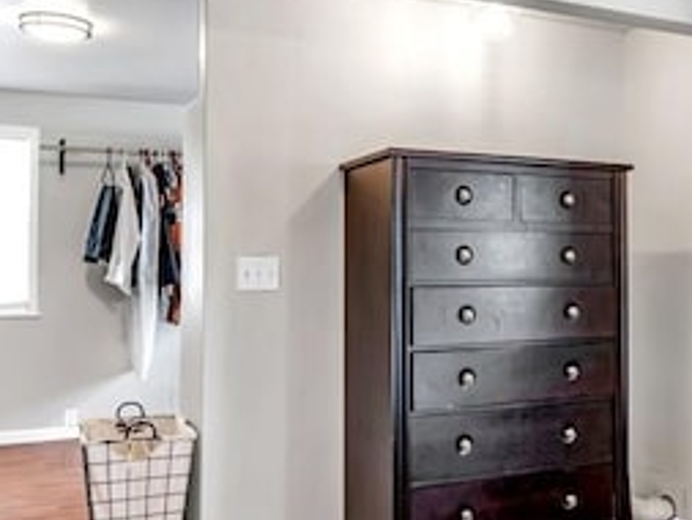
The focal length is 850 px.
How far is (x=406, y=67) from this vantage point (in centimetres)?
339

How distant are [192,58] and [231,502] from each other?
2.50 meters

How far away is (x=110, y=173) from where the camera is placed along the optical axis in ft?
19.1

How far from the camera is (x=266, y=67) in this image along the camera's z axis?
10.5 ft

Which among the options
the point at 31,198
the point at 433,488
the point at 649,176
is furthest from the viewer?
the point at 31,198

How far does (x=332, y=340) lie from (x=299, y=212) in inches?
19.9

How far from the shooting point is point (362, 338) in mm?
3131

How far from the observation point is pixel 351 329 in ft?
10.6

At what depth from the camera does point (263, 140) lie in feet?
10.6

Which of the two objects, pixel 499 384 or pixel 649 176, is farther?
pixel 649 176

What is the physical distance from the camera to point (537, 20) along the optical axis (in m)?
3.58

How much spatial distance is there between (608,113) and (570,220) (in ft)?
2.94

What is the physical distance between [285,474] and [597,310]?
4.32 feet

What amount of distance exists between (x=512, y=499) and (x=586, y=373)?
54 centimetres

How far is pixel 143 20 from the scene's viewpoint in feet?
13.1

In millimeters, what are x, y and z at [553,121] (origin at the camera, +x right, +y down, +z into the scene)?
(911, -601, 3625)

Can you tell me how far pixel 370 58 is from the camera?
11.0ft

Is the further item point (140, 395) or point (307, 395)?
point (140, 395)

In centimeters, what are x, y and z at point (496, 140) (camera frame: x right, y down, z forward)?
(64, -50, 350)

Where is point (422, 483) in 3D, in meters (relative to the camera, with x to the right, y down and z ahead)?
(0.27, 0.75, 2.88)

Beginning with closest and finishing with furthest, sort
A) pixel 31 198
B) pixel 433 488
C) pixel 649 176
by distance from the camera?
pixel 433 488 → pixel 649 176 → pixel 31 198

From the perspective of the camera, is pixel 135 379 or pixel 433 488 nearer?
pixel 433 488

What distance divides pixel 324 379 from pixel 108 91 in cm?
308
